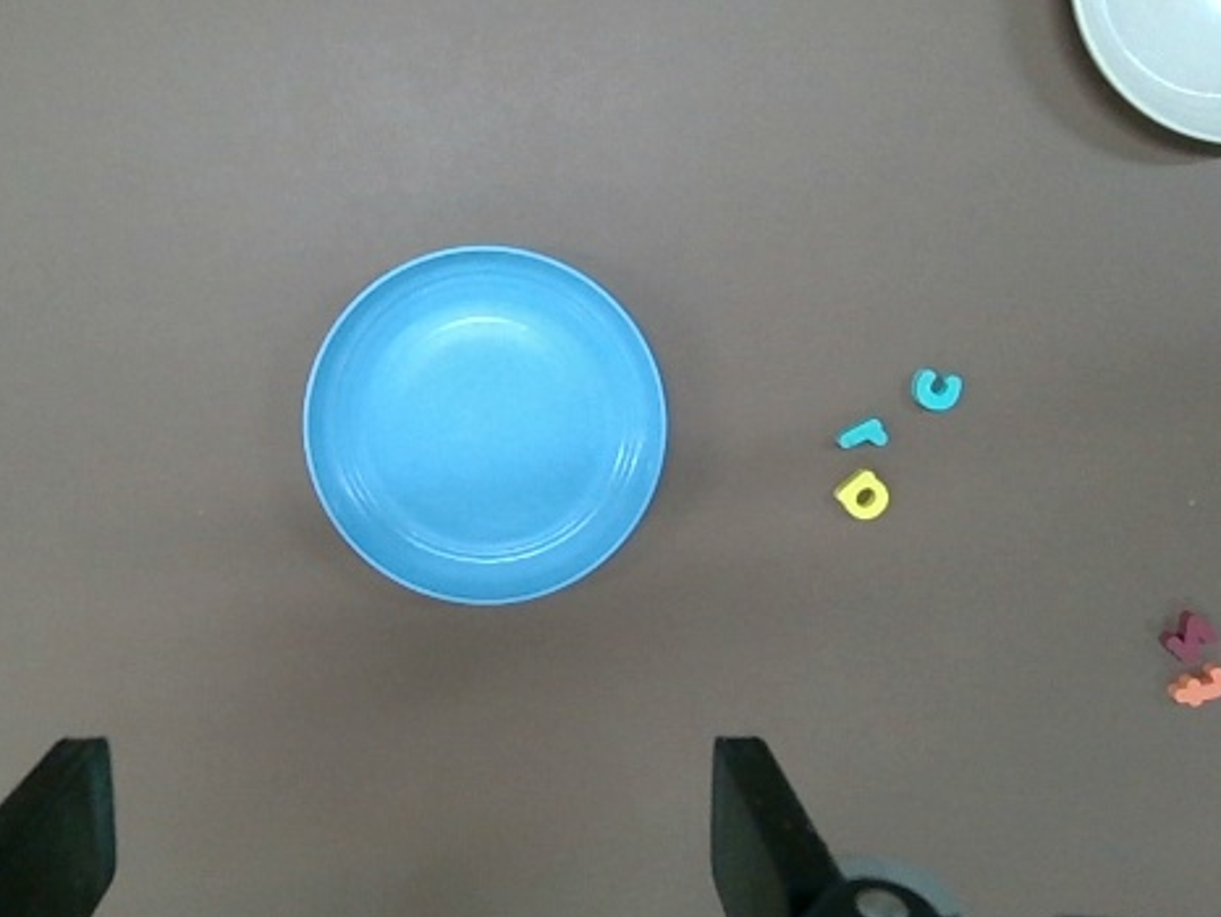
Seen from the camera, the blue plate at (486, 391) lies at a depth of 0.57 m.
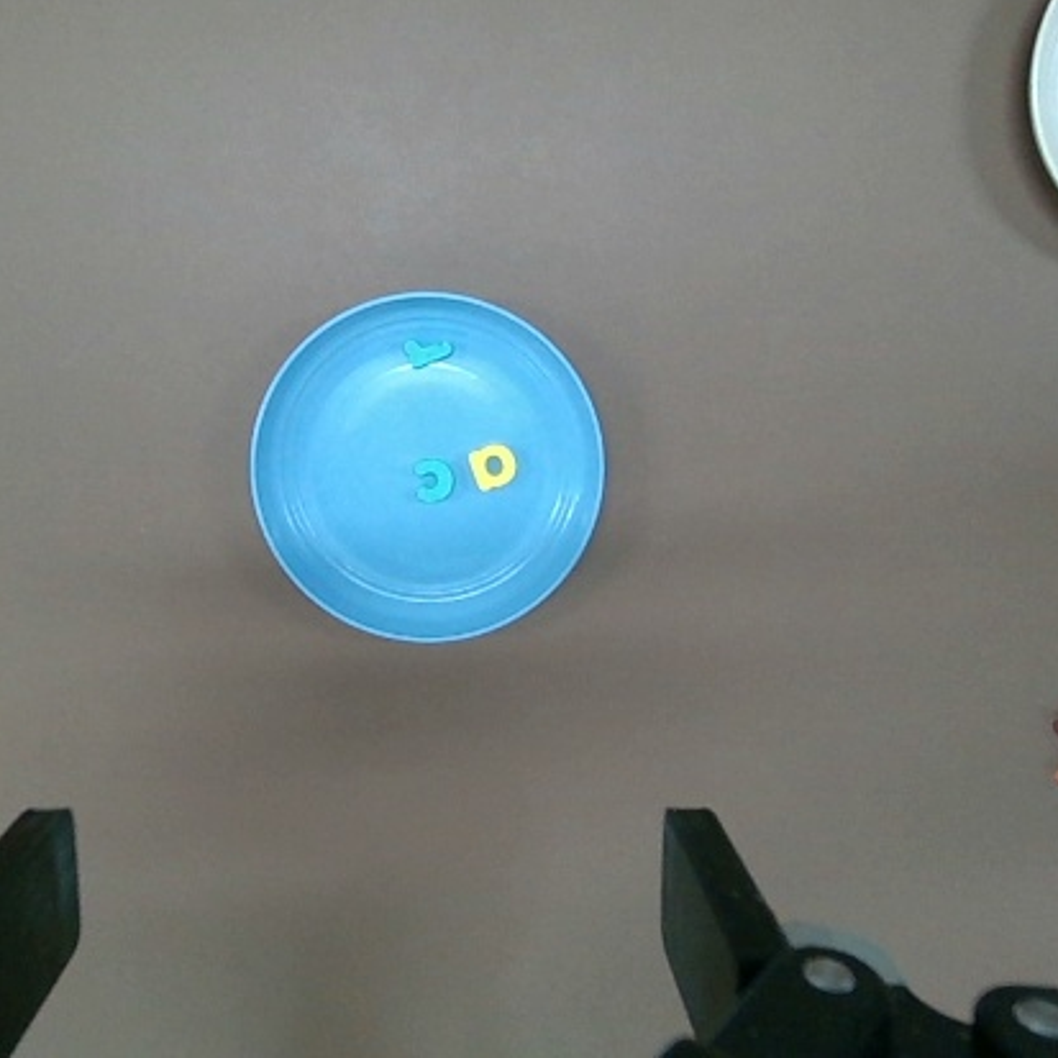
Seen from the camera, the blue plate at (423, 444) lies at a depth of 0.57 m.
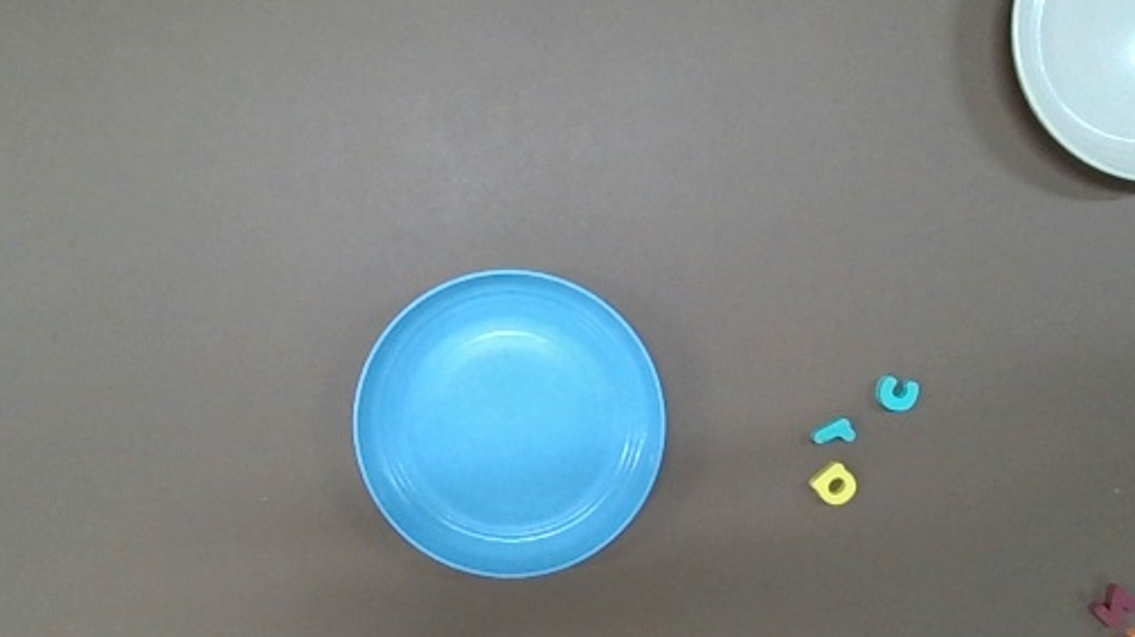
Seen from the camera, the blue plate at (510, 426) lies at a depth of 0.57 m.
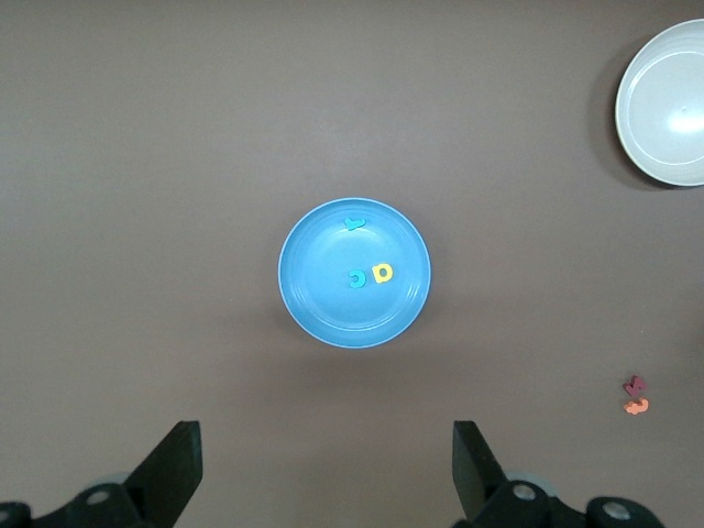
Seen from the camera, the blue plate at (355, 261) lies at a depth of 0.57 m.
